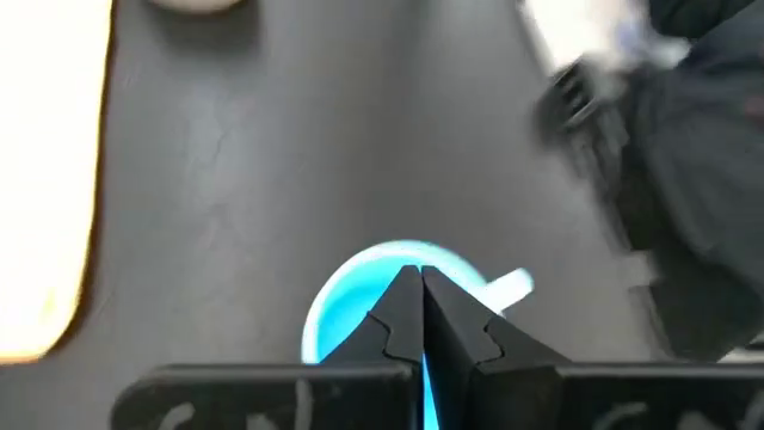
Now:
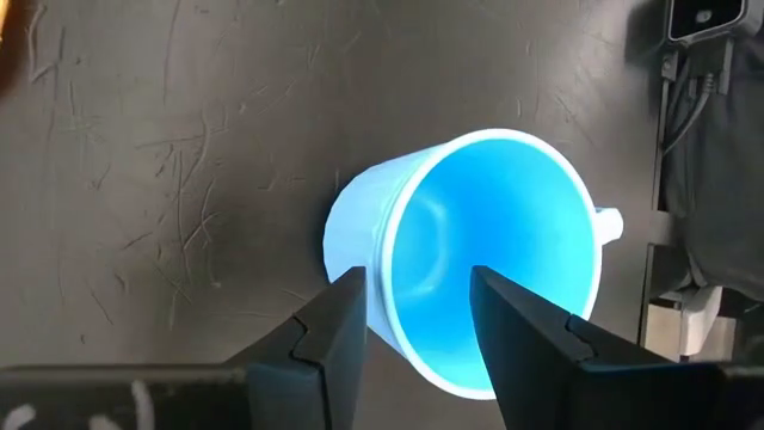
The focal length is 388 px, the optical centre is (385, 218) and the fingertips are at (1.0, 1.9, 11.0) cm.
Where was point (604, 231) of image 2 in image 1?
[496, 298]
